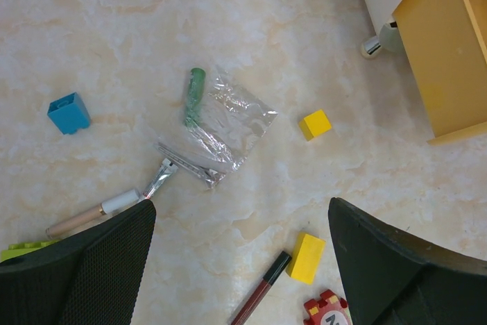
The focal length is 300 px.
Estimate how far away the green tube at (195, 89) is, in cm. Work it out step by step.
True size ≈ 7.0 cm
Edge pixels: (190, 128), (198, 68)
Size in the image = √((198 − 190)² + (128 − 68)²) = 61 px
Depth = focal length × true size / size in the image = 300 × 7.0 / 61 = 34.4 cm
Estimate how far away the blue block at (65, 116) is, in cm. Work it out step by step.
True size ≈ 3.6 cm
Edge pixels: (54, 122), (85, 107)
Size in the image = √((85 − 54)² + (122 − 107)²) = 34 px
Depth = focal length × true size / size in the image = 300 × 3.6 / 34 = 31.8 cm
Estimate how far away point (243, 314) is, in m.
0.324
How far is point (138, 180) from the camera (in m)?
0.346
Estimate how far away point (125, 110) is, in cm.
35.5
